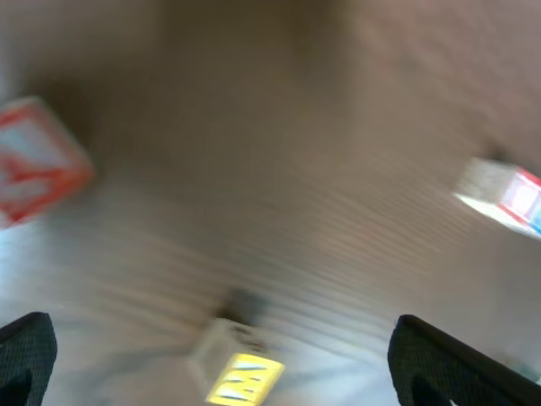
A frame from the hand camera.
(1) In your own frame, how far and which ways do you need to move to touch the block near (x=23, y=160)? Give it in m. Round it. Answer in JSON. Positive means right and up and forward.
Solution: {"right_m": -0.06, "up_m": 0.03, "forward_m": 0.04}
